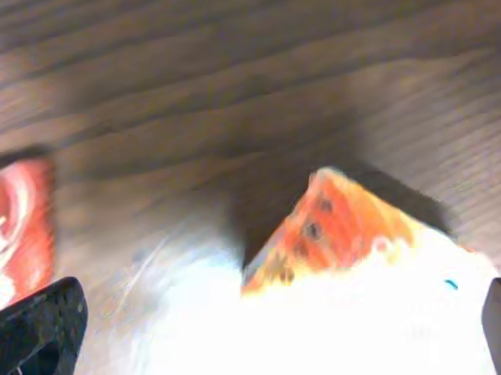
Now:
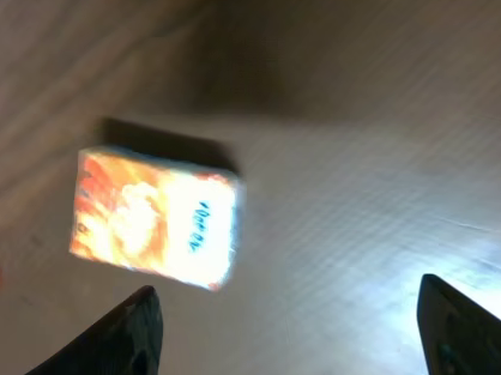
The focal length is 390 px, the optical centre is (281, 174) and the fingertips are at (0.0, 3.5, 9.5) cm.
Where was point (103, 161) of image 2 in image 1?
[349, 190]
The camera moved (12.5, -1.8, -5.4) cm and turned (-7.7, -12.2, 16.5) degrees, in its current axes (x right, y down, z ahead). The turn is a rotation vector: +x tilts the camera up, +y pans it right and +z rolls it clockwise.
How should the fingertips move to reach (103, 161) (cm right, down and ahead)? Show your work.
In image 1: (349, 190)
Lens distortion: small
Without the rotation = (349, 190) rotated by (7.7, 12.2, -16.5) degrees = (433, 103)
Disparity in x = 433 - 103 = 330 px
Pixels from centre = 433 - 281 = 152 px
Depth = (focal length * move right - pixels from centre * move ahead) / disparity = (390 * 12.5 - 152 * (-5.4)) / 330 = (4875 - (-820.8)) / 330 = 5695.8 / 330 = 17.3 cm
Right of the camera = (x - centre x) * depth / focal length = (103 - 281) * 17.3 / 390 = -7.9 cm
Down from the camera = (y - centre y) * depth / focal length = (161 - 174) * 17.3 / 390 = -0.6 cm
From the fingertips = (right, down, depth) - fingertips = (-7.9, -0.6, 17.3) - (0.0, 3.5, 9.5) = (-7.9, -4.1, 7.8) cm
Between the fingers? no
